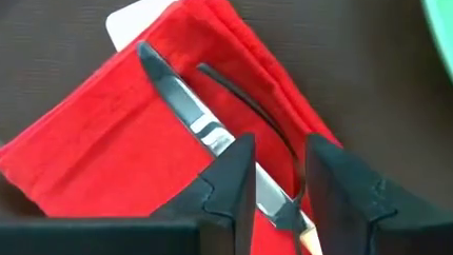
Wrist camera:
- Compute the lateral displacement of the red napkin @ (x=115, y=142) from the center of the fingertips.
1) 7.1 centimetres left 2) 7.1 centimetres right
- 1
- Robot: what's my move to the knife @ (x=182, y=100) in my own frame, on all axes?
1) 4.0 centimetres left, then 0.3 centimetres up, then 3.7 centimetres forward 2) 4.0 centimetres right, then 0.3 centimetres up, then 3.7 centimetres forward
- 1
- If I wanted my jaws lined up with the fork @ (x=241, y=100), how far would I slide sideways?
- 1.5 centimetres left.
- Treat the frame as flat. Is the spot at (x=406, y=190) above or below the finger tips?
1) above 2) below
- 2
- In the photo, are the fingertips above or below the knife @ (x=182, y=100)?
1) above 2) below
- 2
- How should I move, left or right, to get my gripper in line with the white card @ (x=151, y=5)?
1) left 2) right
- 1
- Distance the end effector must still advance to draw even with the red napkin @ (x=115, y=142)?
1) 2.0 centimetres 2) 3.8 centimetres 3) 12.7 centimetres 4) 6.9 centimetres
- 2
